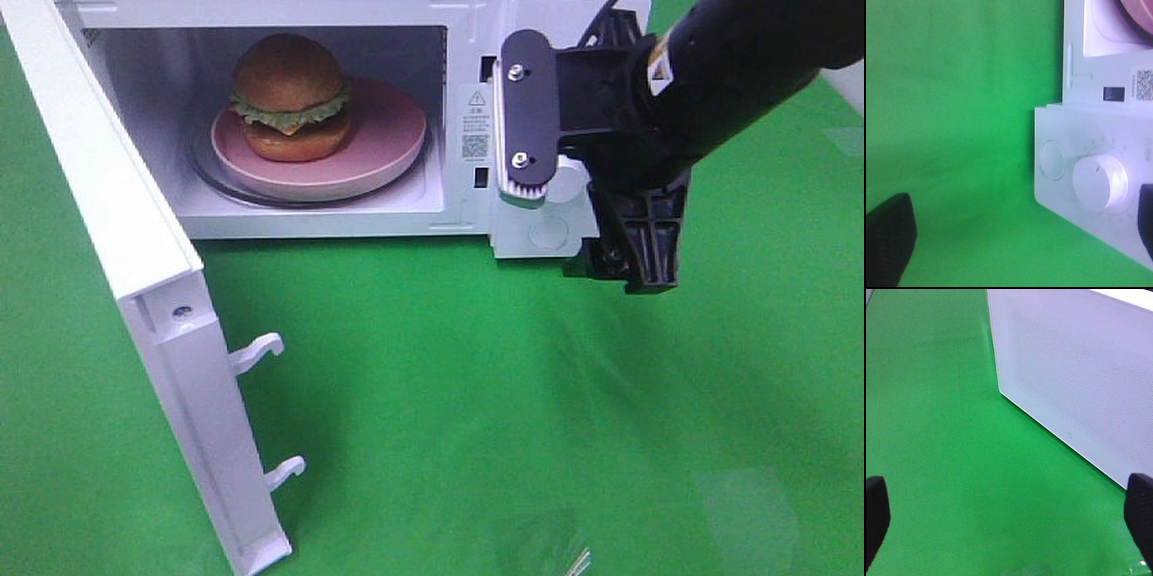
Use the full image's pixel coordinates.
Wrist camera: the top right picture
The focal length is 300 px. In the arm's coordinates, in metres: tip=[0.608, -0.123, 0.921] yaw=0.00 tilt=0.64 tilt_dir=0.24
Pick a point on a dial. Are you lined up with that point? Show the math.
Dial: at (1100, 182)
Spot straight below the gripper: (906, 135)
Gap right in the picture ≈ 0.085 m
Gap up in the picture ≈ -0.018 m
Picture right, in the arm's axes = (cos(yaw), sin(yaw)) = (cos(0.00), sin(0.00)) = (1.000, 0.000)
Picture up, in the arm's axes = (-sin(yaw), cos(yaw)) = (0.000, 1.000)
Move = gap right * picture right + gap up * picture up = 0.085 * (1.000, 0.000) + (-0.018) * (0.000, 1.000) = (0.085, -0.018) m
Goal = tip + move = (0.608, -0.123) + (0.085, -0.018) = (0.693, -0.141) m
Length of the move = sqrt(0.085^2 + (-0.018)^2) = 0.087 m
Lined up (within 0.02 m)? 0.087 >= 0.02, so no
